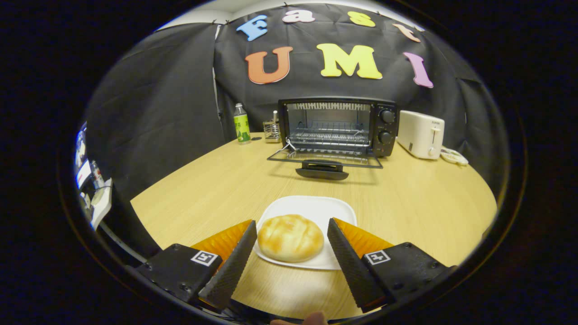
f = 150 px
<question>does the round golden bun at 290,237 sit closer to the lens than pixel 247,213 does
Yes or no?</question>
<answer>Yes.</answer>
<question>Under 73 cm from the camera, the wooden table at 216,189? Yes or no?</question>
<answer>Yes.</answer>
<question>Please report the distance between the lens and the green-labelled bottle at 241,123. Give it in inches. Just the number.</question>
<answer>21.8</answer>
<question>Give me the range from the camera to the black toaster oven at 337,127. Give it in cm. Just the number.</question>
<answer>57.4</answer>
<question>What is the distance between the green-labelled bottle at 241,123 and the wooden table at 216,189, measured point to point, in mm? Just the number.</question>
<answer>371</answer>
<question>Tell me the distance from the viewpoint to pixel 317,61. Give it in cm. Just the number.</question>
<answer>59.2</answer>
